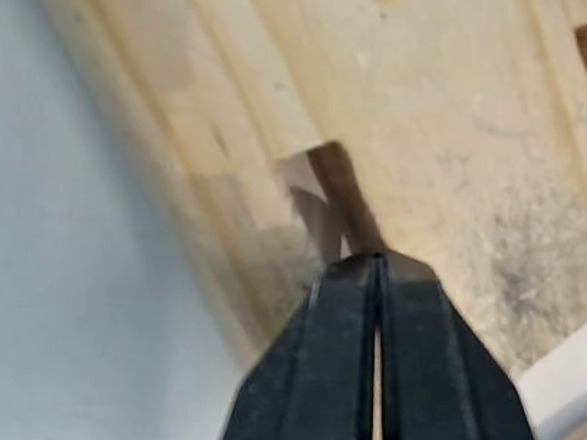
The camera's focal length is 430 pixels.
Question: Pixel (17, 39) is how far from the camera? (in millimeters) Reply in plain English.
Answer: Roughly 114 mm from the viewpoint.

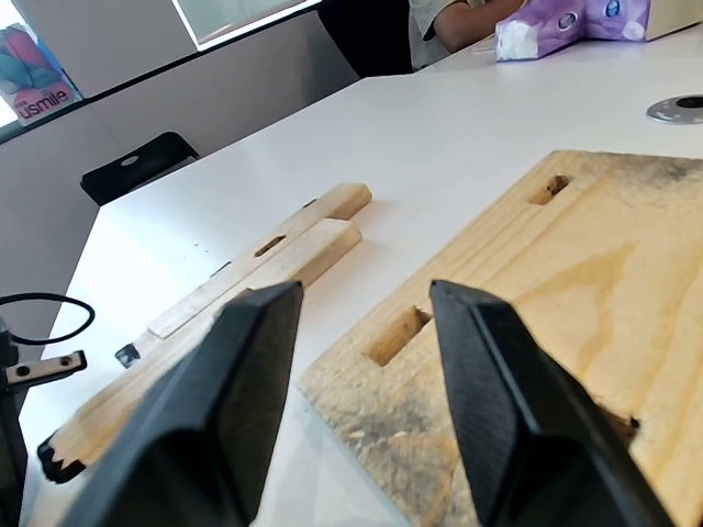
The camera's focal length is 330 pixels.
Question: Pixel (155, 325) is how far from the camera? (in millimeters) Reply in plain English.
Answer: Roughly 257 mm from the viewpoint.

